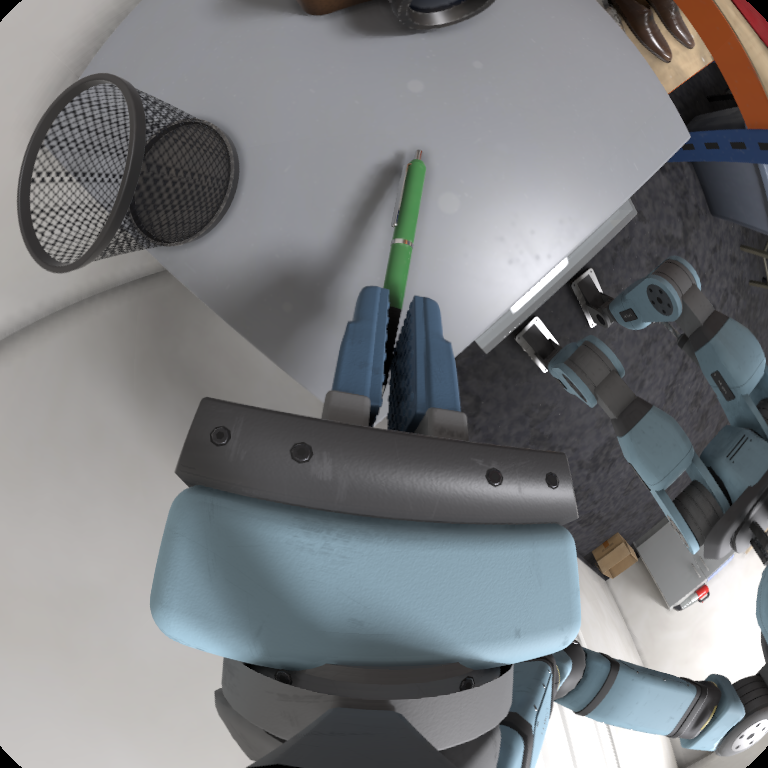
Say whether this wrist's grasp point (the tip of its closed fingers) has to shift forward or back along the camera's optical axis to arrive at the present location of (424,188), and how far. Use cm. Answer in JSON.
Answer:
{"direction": "forward", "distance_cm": 2.6}

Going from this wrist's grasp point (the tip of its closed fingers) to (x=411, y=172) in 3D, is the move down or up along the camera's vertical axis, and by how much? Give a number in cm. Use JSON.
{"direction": "up", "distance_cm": 8.0}

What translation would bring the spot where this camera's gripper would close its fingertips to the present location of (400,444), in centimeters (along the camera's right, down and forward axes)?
(0.1, 3.7, -6.1)

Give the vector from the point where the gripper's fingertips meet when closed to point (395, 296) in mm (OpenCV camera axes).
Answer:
(2, -14, 4)

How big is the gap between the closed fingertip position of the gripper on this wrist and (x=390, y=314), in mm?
8

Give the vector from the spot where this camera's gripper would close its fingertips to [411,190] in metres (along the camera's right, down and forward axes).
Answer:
(0.010, -0.068, 0.002)

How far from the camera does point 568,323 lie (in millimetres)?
1114

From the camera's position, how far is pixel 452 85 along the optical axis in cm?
12.4

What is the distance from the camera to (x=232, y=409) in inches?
2.52

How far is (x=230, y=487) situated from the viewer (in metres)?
0.054

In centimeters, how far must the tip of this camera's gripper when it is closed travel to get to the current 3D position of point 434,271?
7.1

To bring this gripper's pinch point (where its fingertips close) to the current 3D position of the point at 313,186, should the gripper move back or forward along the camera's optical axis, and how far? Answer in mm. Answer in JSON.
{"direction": "forward", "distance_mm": 23}

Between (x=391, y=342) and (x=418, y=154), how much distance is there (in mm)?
101

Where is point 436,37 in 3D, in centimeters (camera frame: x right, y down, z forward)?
(3.1, -20.6, 10.6)

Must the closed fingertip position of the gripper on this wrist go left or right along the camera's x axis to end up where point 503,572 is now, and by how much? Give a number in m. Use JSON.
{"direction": "right", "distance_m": 0.022}

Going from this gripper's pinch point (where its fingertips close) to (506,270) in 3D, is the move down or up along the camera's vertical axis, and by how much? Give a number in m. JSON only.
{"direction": "up", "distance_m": 0.047}

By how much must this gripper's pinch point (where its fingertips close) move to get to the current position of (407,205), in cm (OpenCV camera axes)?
(0.8, -6.0, 0.2)

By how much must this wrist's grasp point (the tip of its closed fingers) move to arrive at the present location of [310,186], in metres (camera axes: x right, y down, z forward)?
(-0.044, -0.088, 0.023)
